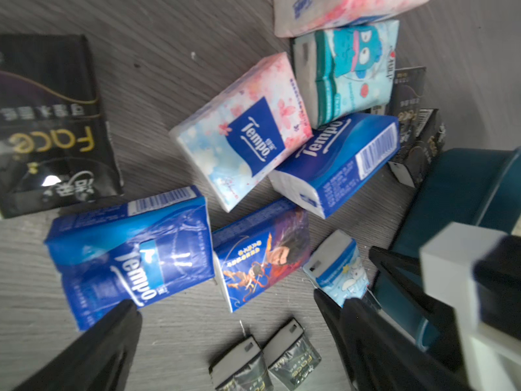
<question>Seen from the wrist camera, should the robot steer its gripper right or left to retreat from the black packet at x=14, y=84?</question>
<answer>Right</answer>
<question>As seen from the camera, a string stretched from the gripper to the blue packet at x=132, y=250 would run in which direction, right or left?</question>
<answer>Left</answer>
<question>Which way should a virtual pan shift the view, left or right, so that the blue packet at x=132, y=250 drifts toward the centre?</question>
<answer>Left</answer>
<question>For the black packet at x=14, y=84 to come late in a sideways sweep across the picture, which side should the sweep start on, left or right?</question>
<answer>Right</answer>
